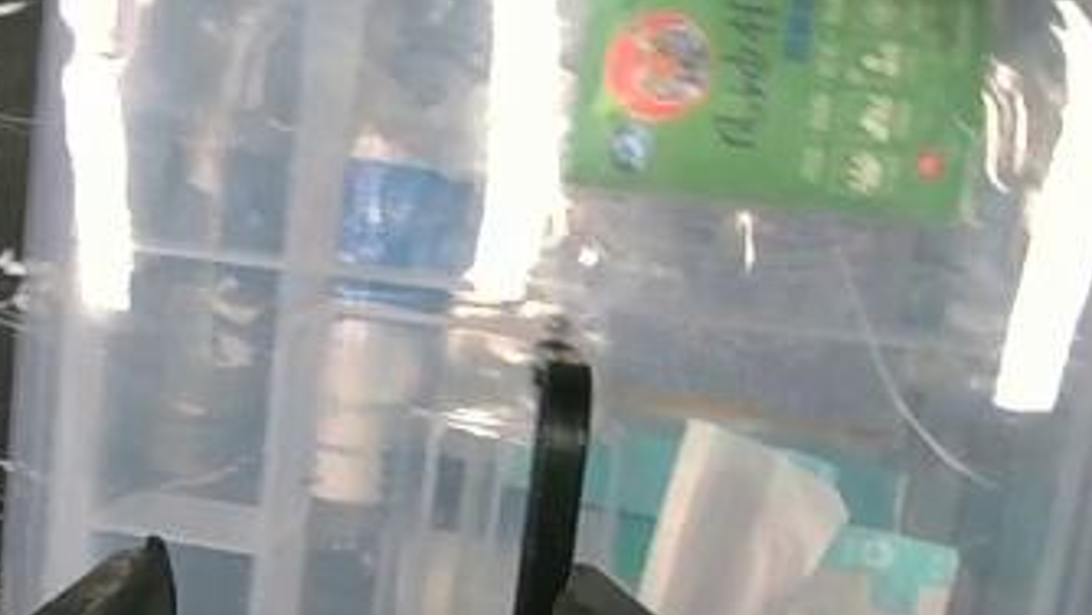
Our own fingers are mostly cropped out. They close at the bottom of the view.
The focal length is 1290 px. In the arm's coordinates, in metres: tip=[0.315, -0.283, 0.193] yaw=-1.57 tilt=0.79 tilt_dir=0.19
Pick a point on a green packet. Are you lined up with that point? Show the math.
Green packet: pixel (740, 83)
Where the gripper would land if it went straight down: (425, 516)
Error right in the picture ≈ 0.046 m
Error up in the picture ≈ 0.064 m
Picture right, in the arm's axes = (cos(yaw), sin(yaw)) = (cos(-1.57), sin(-1.57)) = (0.001, -1.000)
Picture up, in the arm's axes = (-sin(yaw), cos(yaw)) = (1.000, 0.001)
Move = error right × picture right + error up × picture up = 0.046 × (0.001, -1.000) + 0.064 × (1.000, 0.001) = (0.064, -0.046) m
Goal = tip + move = (0.315, -0.283) + (0.064, -0.046) = (0.379, -0.329) m
Distance to move = √(0.064² + (-0.046)²) = 0.079 m
Lined up (within 0.02 m)? 0.079 ≥ 0.02, so no
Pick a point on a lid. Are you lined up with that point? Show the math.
Lid: pixel (407, 116)
Where the gripper would land if it went straight down: (425, 516)
Error right in the picture ≈ -0.002 m
Error up in the picture ≈ 0.061 m
Picture right, in the arm's axes = (cos(yaw), sin(yaw)) = (cos(-1.57), sin(-1.57)) = (0.001, -1.000)
Picture up, in the arm's axes = (-sin(yaw), cos(yaw)) = (1.000, 0.001)
Move = error right × picture right + error up × picture up = -0.002 × (0.001, -1.000) + 0.061 × (1.000, 0.001) = (0.061, 0.002) m
Goal = tip + move = (0.315, -0.283) + (0.061, 0.002) = (0.376, -0.281) m
Distance to move = √(0.061² + 0.002²) = 0.061 m
Lined up (within 0.02 m)? 0.061 ≥ 0.02, so no
